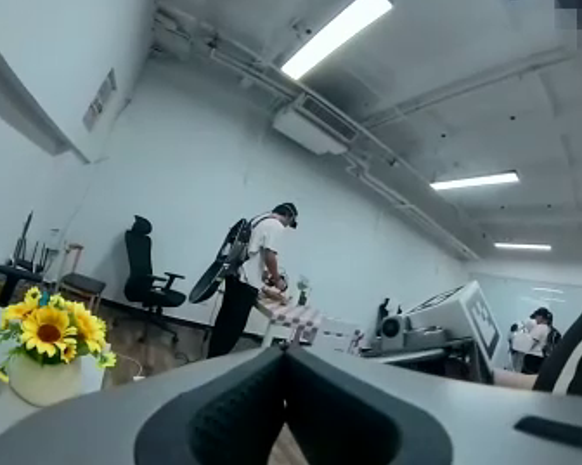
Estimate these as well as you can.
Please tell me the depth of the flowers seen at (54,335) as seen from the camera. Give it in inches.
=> 11.7 inches
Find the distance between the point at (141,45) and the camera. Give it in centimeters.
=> 205.3 centimeters
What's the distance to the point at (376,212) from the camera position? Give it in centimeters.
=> 453.4 centimeters
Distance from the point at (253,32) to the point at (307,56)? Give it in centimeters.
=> 87.7 centimeters
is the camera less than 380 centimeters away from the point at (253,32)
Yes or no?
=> yes
